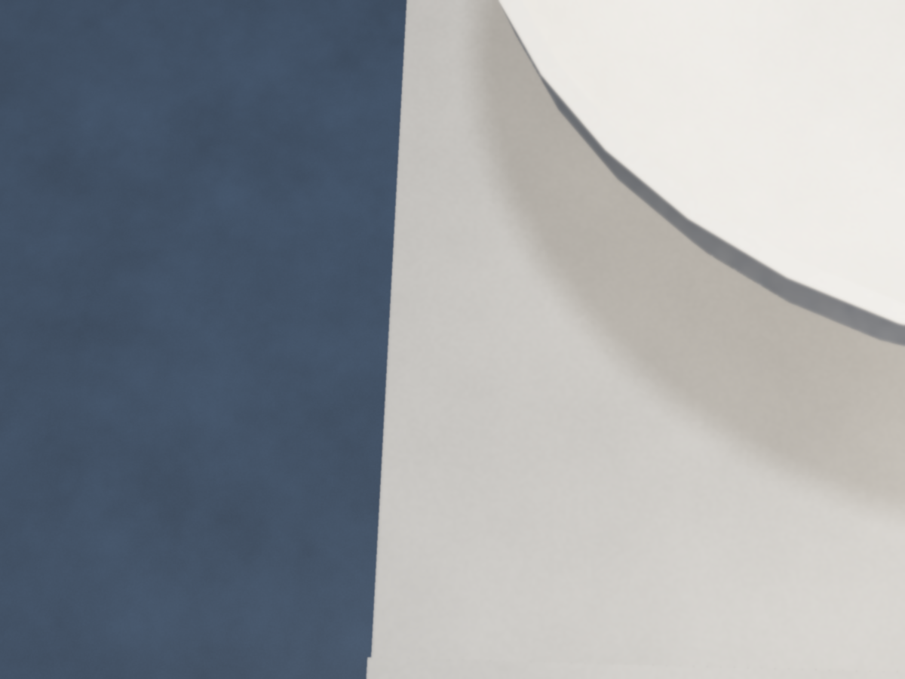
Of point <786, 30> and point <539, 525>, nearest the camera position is point <539, 525>.
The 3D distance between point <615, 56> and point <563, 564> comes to 3 inches.
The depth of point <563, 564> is 9 inches.
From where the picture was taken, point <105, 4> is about 40 inches away.
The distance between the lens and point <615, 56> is 10 inches.
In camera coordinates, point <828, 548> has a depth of 9 inches.
